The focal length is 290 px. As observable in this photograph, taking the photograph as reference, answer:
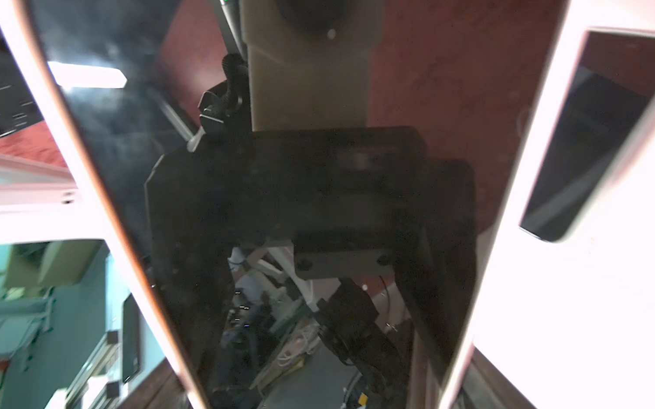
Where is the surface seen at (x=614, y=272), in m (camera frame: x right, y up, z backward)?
(0.185, -0.040, -0.198)

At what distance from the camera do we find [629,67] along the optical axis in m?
0.204

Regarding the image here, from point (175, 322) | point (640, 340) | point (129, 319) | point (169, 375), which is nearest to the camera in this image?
point (175, 322)

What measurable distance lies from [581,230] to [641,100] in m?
0.090

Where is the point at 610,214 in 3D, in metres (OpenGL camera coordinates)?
(0.189, -0.006, -0.202)

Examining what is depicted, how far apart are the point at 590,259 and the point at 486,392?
0.187 metres

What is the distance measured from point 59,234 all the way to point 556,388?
1.502 feet

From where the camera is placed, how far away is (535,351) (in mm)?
219

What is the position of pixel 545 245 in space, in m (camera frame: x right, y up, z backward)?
(0.159, -0.027, -0.223)

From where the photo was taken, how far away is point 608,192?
20.4cm

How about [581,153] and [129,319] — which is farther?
[129,319]

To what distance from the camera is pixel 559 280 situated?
0.215m

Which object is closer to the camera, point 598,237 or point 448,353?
point 448,353

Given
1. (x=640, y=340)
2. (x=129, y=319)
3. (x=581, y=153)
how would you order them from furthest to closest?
(x=129, y=319), (x=581, y=153), (x=640, y=340)

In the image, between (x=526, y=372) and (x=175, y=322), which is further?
(x=526, y=372)

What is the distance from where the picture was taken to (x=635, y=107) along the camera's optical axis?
200 mm

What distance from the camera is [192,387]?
0.275 feet

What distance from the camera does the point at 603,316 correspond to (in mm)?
199

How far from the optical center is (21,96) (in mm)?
171

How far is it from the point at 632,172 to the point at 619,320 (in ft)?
0.294

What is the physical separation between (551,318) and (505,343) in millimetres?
36

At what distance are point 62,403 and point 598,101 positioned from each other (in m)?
1.168

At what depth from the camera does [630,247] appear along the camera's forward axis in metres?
0.195
